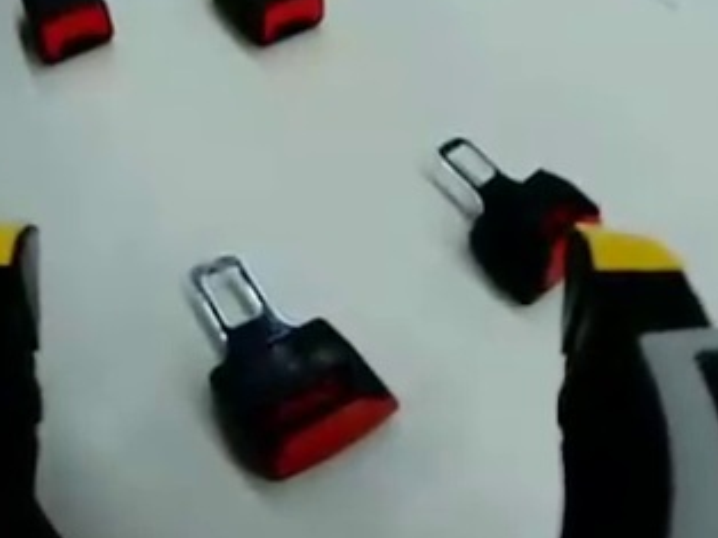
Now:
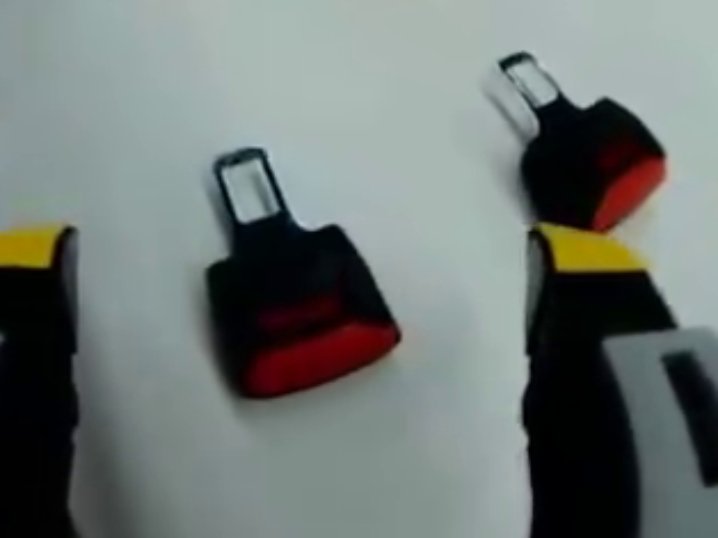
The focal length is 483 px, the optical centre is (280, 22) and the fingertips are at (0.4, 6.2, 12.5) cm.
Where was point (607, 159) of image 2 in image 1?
[547, 225]
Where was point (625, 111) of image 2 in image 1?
[559, 179]
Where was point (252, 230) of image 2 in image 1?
[240, 333]
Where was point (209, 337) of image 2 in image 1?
[221, 435]
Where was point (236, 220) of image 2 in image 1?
[223, 326]
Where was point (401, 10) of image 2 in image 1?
[337, 107]
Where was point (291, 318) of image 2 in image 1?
[300, 403]
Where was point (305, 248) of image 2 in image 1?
[296, 342]
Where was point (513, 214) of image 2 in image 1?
[471, 284]
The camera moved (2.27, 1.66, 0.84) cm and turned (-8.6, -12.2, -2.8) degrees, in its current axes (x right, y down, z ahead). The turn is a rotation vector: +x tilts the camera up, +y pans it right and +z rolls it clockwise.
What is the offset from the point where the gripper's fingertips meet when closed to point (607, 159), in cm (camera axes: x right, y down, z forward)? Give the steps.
In image 1: (547, 225)
Lens distortion: too large to triangulate
Depth ≈ 13.4 cm
Right of the camera ≈ 11.2 cm
Down from the camera ≈ 4.7 cm
Offset = (right, down, depth) - fingertips = (11.2, 4.7, 13.4) - (0.4, 6.2, 12.5) = (10.8, -1.5, 0.9) cm
Between the fingers? no
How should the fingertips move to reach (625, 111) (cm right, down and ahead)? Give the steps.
In image 1: (559, 179)
Lens distortion: too large to triangulate
Depth ≈ 15.2 cm
Right of the camera ≈ 13.5 cm
Down from the camera ≈ 3.5 cm
Offset = (right, down, depth) - fingertips = (13.5, 3.5, 15.2) - (0.4, 6.2, 12.5) = (13.1, -2.7, 2.7) cm
Between the fingers? no
